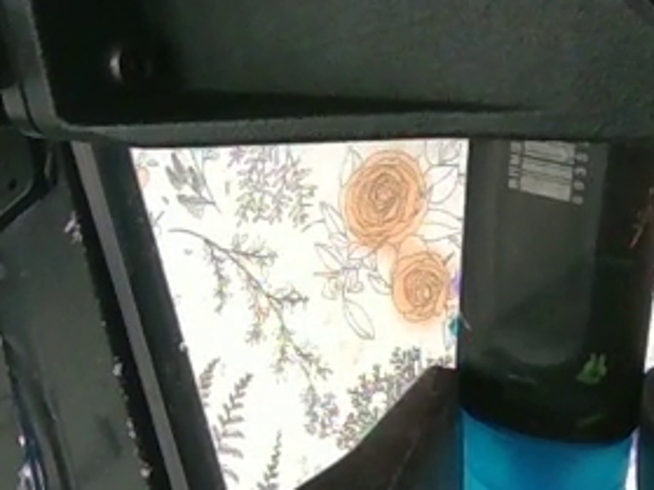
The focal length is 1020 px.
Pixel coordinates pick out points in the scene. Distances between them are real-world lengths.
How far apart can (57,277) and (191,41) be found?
395 mm

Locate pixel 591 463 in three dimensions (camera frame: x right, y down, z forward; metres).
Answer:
(0.036, 0.030, 0.135)

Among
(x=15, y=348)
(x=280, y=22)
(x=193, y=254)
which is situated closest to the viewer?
(x=280, y=22)

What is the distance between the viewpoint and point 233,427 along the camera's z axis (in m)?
0.43

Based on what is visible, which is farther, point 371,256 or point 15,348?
point 15,348

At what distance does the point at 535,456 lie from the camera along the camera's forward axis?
5.34 inches

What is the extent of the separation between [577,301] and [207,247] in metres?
0.35

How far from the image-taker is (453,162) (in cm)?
39.2

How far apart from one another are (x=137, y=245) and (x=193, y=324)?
56 millimetres

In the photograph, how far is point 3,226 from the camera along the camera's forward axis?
54.6cm

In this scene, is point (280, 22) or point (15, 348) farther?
point (15, 348)

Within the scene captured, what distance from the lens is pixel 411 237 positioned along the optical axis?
0.40m

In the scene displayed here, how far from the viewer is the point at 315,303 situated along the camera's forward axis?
42.0cm

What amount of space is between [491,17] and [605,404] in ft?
0.17

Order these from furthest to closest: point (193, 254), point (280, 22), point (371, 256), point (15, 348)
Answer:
point (15, 348) → point (193, 254) → point (371, 256) → point (280, 22)

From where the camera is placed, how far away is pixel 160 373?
467 mm

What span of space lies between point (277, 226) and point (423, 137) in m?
0.32

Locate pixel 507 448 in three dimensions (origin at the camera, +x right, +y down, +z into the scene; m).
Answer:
(0.025, 0.028, 0.137)

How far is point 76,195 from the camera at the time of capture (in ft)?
1.71

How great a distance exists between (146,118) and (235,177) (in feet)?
1.08

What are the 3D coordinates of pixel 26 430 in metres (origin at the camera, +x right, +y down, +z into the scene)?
(-0.133, 0.086, 0.505)

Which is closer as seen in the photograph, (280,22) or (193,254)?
(280,22)

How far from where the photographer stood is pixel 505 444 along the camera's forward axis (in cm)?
13.7
